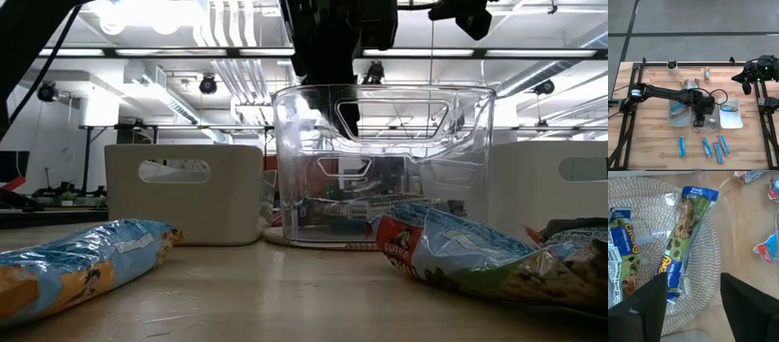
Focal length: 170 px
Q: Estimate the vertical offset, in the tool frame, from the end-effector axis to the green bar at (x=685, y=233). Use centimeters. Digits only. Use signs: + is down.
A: -1.2
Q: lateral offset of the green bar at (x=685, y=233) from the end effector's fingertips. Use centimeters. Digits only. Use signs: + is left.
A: 0.3
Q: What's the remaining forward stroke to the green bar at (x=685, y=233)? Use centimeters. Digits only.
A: 7.6
